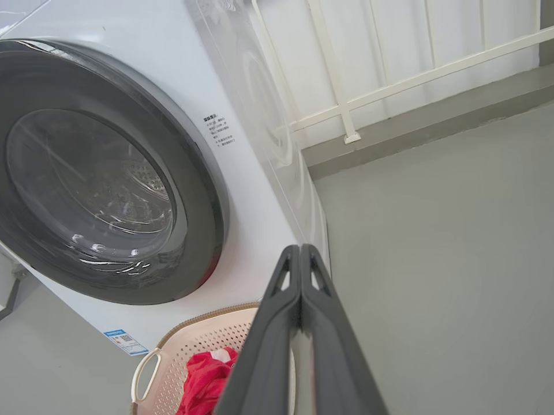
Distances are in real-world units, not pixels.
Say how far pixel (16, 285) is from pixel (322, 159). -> about 77.3 in
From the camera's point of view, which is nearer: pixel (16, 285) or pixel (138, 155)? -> pixel (138, 155)
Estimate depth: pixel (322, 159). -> about 51.2 in
